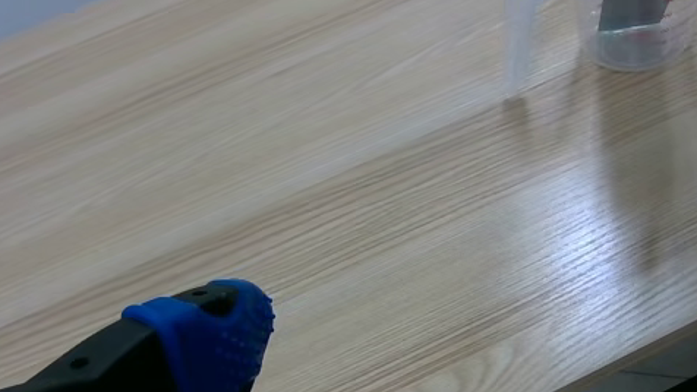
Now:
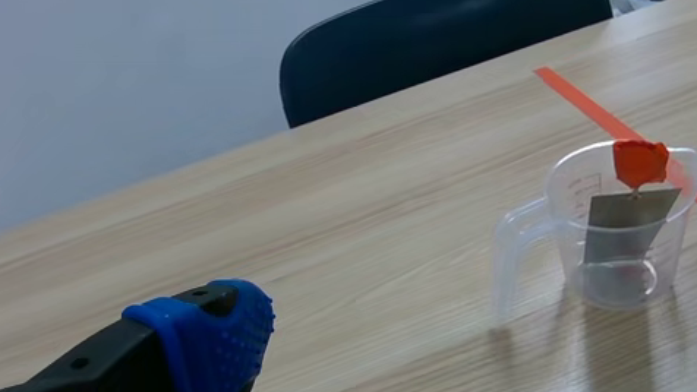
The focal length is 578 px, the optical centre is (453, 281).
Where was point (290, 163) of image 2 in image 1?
out of view
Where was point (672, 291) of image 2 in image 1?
[690, 52]
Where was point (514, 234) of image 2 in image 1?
out of view
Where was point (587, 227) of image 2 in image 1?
out of view
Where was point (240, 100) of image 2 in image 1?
out of view
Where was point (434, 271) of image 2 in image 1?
[441, 51]
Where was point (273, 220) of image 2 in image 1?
[266, 17]
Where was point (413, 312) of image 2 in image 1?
[423, 90]
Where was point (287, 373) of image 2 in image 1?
[301, 154]
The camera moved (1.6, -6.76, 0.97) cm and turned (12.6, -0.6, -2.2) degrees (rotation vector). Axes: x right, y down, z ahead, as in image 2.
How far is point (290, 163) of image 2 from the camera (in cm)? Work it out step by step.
In image 1: out of view, so can't triangulate
Depth ≈ 61.2 cm
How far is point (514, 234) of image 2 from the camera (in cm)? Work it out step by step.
In image 1: out of view, so can't triangulate
Depth ≈ 36.0 cm
